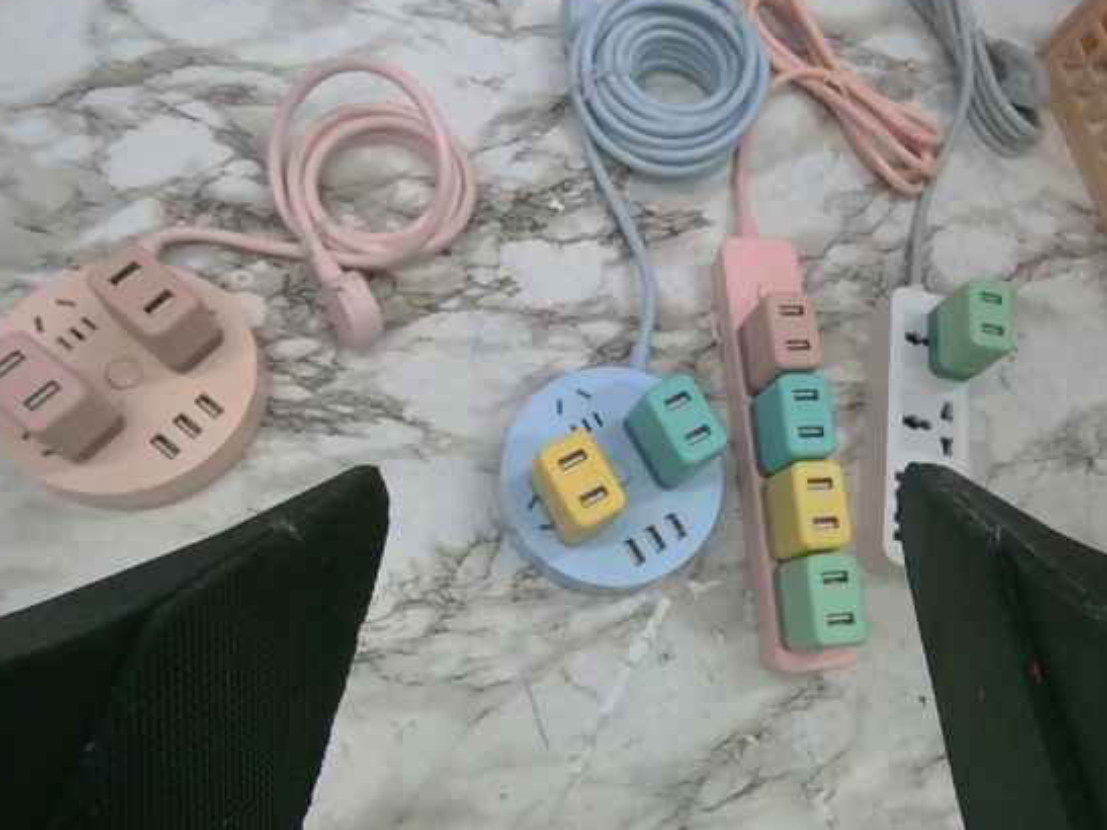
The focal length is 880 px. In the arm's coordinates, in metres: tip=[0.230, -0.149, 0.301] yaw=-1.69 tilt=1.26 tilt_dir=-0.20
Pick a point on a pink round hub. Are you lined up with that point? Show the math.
Pink round hub: pixel (195, 434)
Spot straight below the gripper: (507, 633)
Gap right in the image ≈ -0.142 m
Gap up in the image ≈ 0.078 m
Image right, in the arm's axes = (cos(yaw), sin(yaw)) = (cos(-1.69), sin(-1.69)) = (-0.119, -0.993)
Image up, in the arm's axes = (-sin(yaw), cos(yaw)) = (0.993, -0.119)
Move = gap right × image right + gap up × image up = -0.142 × (-0.119, -0.993) + 0.078 × (0.993, -0.119) = (0.094, 0.132) m
Goal = tip + move = (0.230, -0.149) + (0.094, 0.132) = (0.324, -0.017) m
Distance to move = √(0.094² + 0.132²) = 0.162 m
Lined up (within 0.02 m)? 0.162 ≥ 0.02, so no
